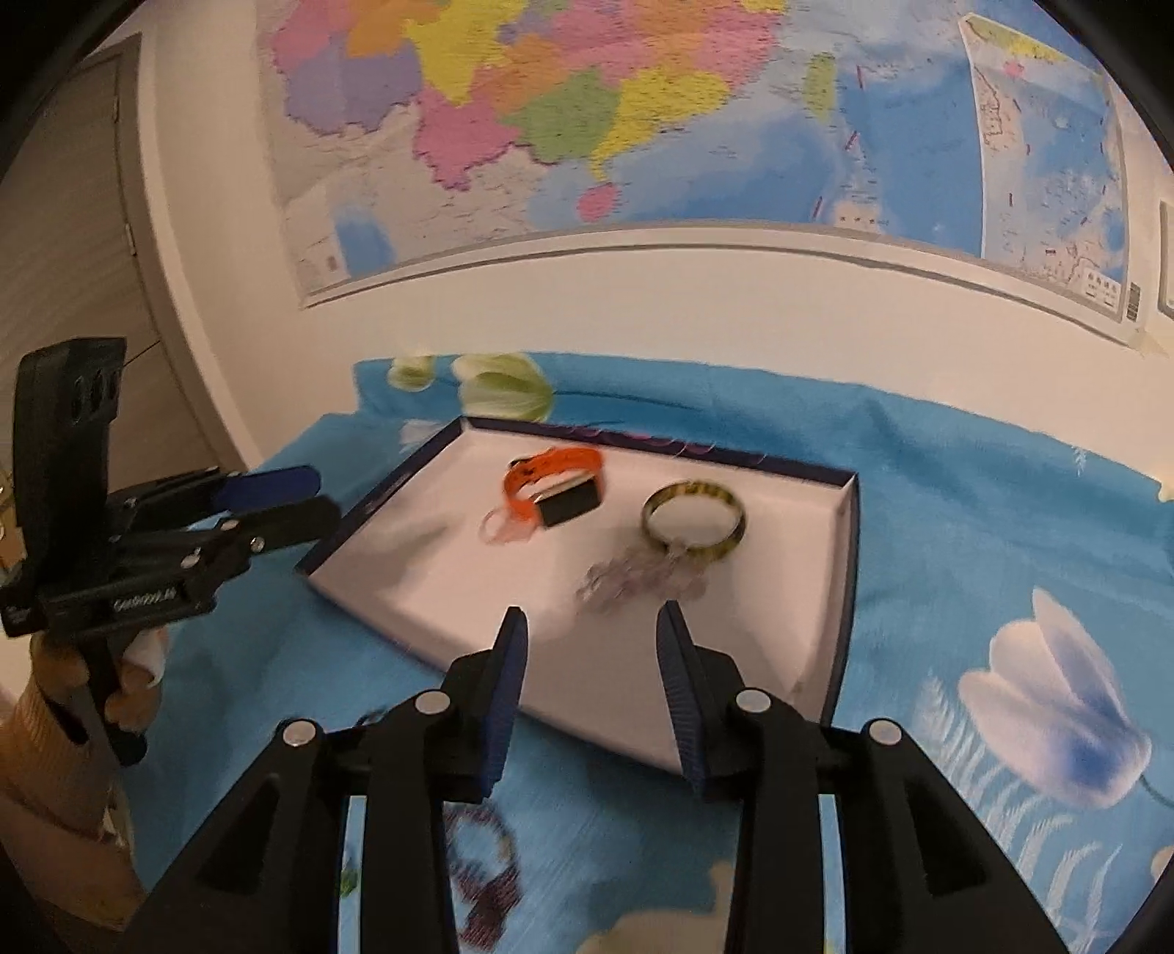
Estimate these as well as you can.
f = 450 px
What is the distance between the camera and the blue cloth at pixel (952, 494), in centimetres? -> Approx. 24.3 cm.
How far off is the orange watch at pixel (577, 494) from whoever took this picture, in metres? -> Approx. 0.271 m.
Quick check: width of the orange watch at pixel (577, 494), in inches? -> Approx. 2.4 in.
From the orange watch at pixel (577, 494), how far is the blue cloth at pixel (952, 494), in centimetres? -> Approx. 26.6 cm.
